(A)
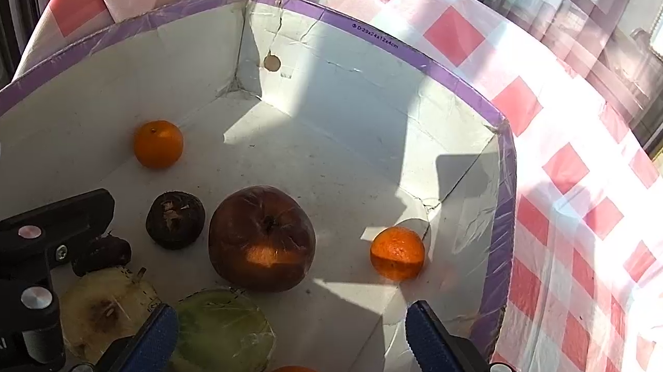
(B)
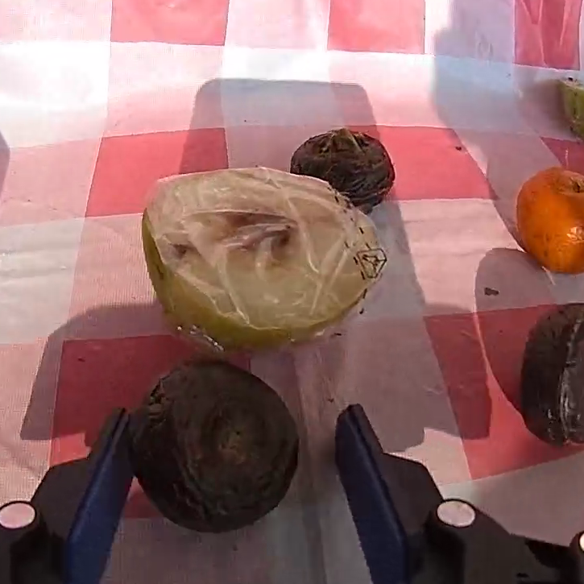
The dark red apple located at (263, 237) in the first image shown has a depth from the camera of 17.0 cm.
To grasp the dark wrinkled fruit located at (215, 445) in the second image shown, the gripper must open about 3.7 cm.
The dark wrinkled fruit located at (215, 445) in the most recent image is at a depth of 9.9 cm.
